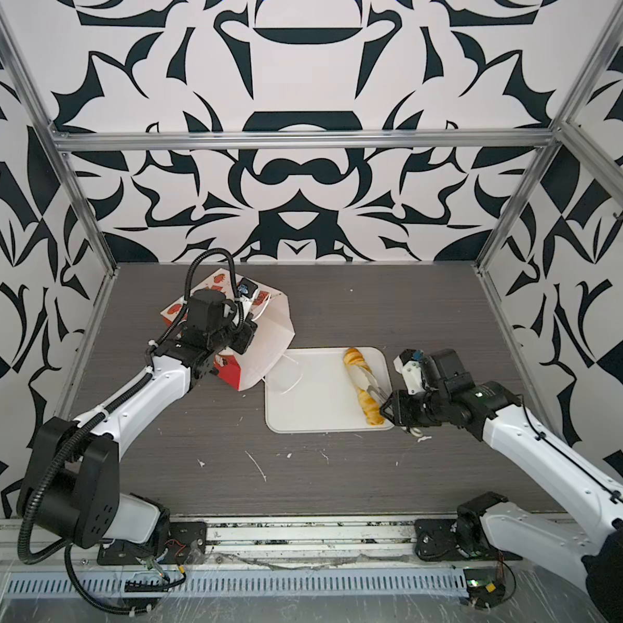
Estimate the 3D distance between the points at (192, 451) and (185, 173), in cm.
69.7
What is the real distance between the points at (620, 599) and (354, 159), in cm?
93.2
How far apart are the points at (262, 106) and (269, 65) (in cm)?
8.9
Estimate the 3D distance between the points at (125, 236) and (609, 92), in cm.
123.5
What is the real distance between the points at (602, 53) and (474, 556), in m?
1.017
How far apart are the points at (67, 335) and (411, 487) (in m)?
0.917
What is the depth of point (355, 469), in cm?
84.4
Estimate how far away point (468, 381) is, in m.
0.645
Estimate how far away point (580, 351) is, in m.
0.879
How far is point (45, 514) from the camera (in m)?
0.431
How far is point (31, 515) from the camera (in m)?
0.371
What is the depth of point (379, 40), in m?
0.801
